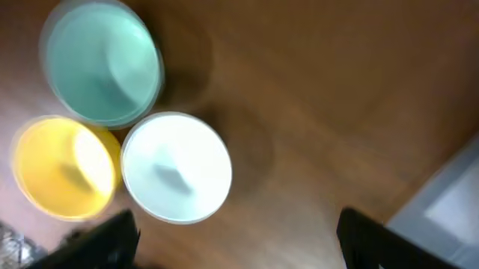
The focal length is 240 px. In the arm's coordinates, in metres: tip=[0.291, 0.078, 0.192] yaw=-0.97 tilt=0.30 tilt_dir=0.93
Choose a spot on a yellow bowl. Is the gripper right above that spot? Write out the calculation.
Yellow bowl: pixel (65, 160)
Spot straight below the gripper: (256, 134)
Offset right in the image ≈ -0.251 m
Offset up in the image ≈ -0.041 m
Image right, in the arm's axes = (cos(yaw), sin(yaw)) = (cos(-0.97), sin(-0.97)) = (0.565, -0.825)
Image up, in the arm's axes = (-sin(yaw), cos(yaw)) = (0.825, 0.565)
Move = offset right × image right + offset up × image up = -0.251 × (0.565, -0.825) + (-0.041) × (0.825, 0.565) = (-0.176, 0.184) m
Target = tip + move = (0.291, 0.078) + (-0.176, 0.184) = (0.115, 0.262) m
Distance to move = √((-0.176)² + 0.184²) = 0.255 m
Lined up (within 0.02 m)? 0.255 ≥ 0.02, so no
